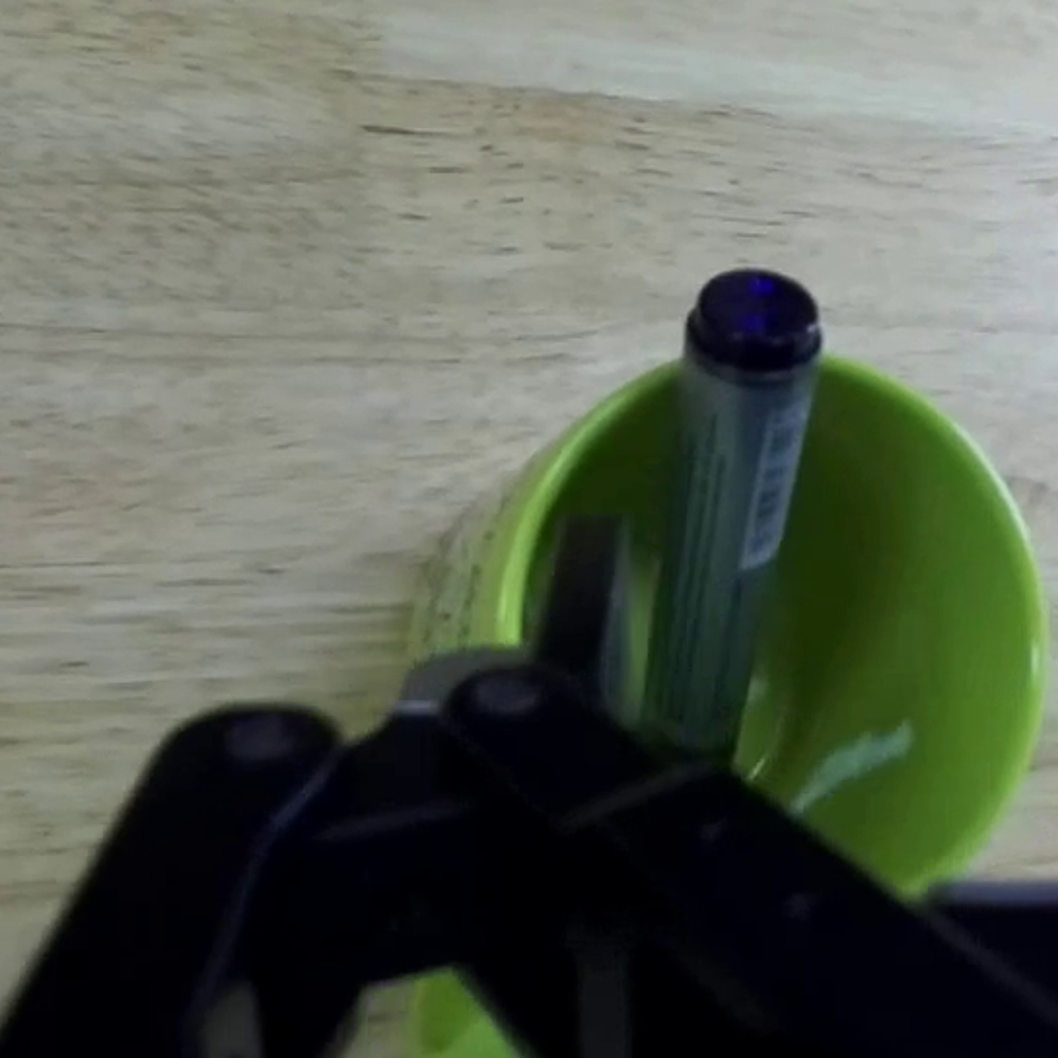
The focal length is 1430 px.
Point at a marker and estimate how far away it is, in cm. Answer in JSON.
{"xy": [757, 323], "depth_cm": 18.9}
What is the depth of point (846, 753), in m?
0.253
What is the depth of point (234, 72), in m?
0.290
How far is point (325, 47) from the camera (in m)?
0.298
